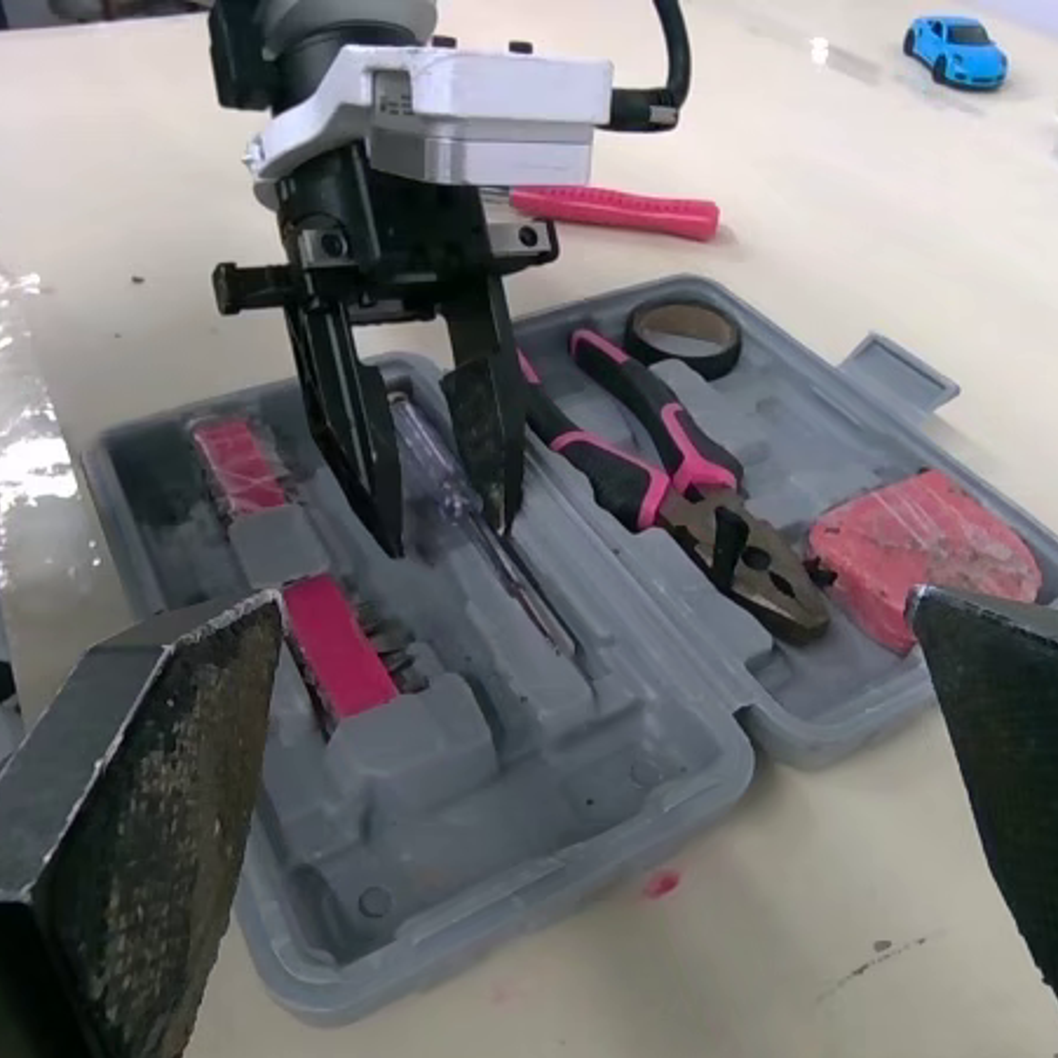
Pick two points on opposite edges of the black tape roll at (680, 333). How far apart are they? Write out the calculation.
Actual size ~ 4.2 cm
Opposite edges: (630, 320), (739, 349)
Size in the image = sqrt((739 - 630)**2 + (349 - 320)**2) = 113 px
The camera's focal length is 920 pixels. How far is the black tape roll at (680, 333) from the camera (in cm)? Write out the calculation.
Depth = focal length * actual size / size in the image = 920 * 4.2 / 113 = 34.2 cm
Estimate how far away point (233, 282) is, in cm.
24.0
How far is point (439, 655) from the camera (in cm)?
24.4
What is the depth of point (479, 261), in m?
0.240
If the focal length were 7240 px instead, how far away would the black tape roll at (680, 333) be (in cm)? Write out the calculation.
Depth = focal length * actual size / size in the image = 7240 * 4.2 / 113 = 269.1 cm
